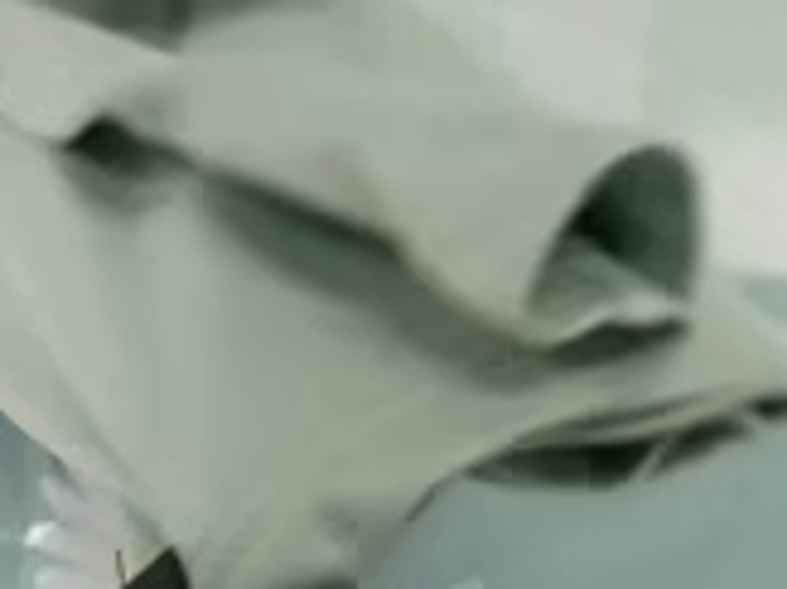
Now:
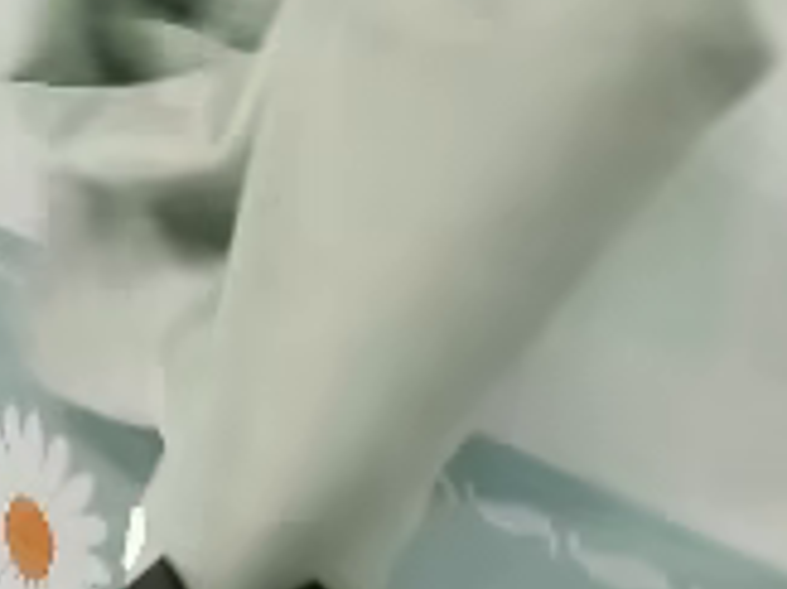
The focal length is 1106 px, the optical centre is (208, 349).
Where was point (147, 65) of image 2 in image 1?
out of view
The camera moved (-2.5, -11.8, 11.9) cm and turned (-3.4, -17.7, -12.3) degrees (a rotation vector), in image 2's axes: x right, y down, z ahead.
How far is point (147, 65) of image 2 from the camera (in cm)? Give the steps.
Same point in image 1: out of view, so can't triangulate
Depth by eye ≈ 39.1 cm
